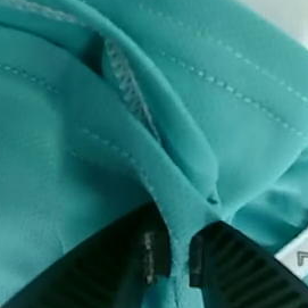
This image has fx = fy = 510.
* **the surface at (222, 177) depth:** 0.128 meters
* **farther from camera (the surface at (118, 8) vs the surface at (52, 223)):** the surface at (52, 223)
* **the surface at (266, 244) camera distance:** 0.138 meters
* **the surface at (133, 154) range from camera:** 0.128 meters
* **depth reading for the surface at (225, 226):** 0.123 meters
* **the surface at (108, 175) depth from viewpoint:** 0.135 meters
